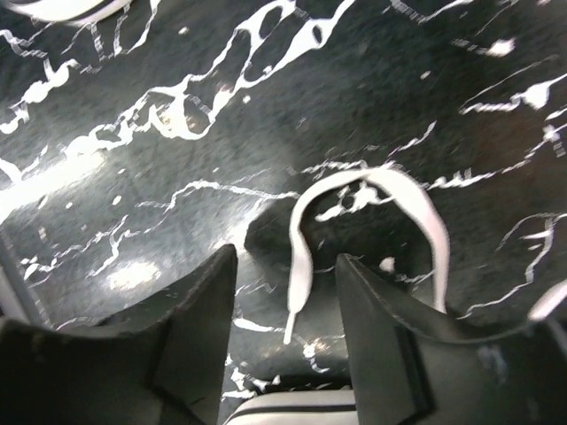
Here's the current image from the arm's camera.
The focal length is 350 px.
<question>Determine whether the gripper is lined up with the shoe at (80, 12) to a tolerance of 48 mm. Reply YES or NO.</question>
<answer>NO</answer>
<question>The shoe at (80, 12) is how far from the camera?</question>
<answer>about 143 mm</answer>
